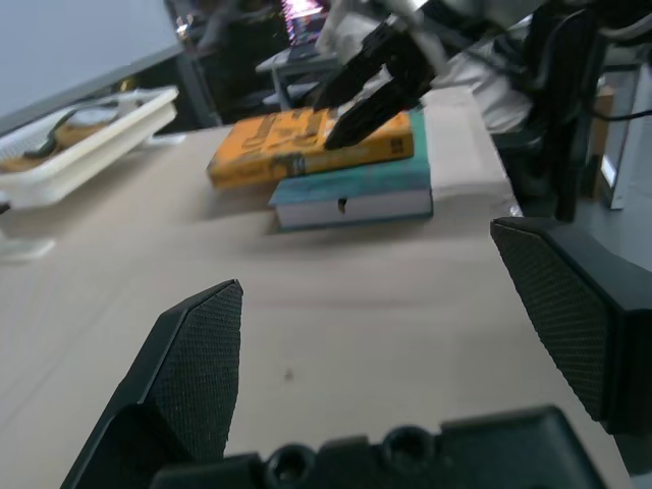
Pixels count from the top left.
Estimate how far the books at 296,142 lies from the spot at 280,196 in the physical scene. Measure in centimeters. Number only.
6.6
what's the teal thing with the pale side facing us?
It's a thick book with a teal cover.
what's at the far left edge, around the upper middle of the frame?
a white plastic tray or basket
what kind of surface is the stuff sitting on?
It's a pale, beige-looking tabletop.
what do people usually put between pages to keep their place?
a bookmark
